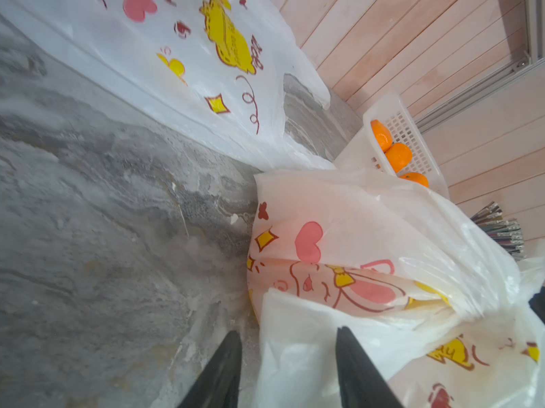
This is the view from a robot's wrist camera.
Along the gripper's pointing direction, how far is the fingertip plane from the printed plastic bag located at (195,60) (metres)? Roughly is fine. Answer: 0.20
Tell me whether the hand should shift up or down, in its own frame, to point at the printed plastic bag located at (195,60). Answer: up
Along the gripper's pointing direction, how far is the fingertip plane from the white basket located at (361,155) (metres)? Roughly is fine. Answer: 0.24
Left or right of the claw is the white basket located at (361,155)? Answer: right
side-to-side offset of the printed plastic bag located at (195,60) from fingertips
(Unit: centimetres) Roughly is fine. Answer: left: 9
